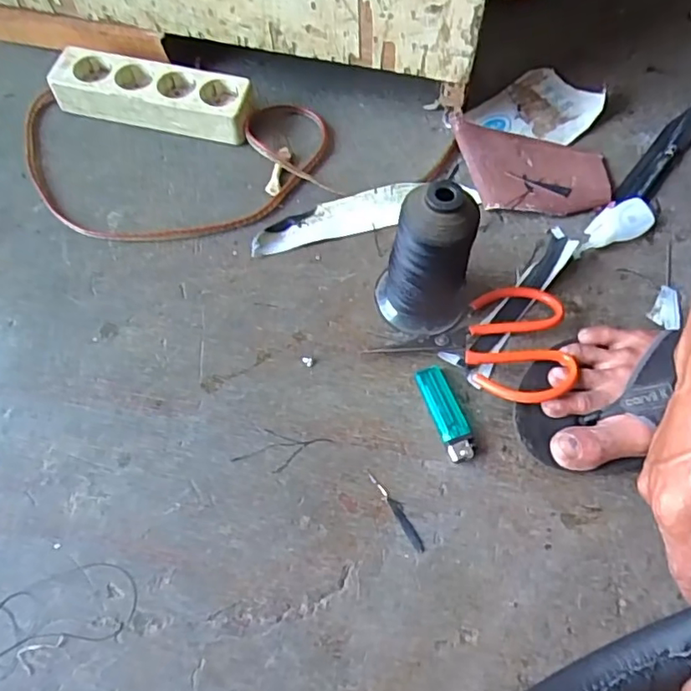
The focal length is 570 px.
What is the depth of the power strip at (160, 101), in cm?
59.6
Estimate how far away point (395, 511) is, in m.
0.434
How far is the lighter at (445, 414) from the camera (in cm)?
46.7
